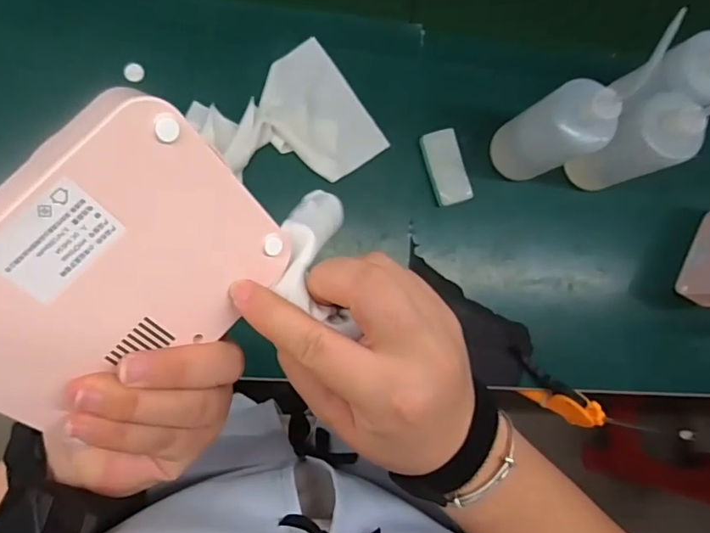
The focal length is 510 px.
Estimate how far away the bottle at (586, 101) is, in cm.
54.7
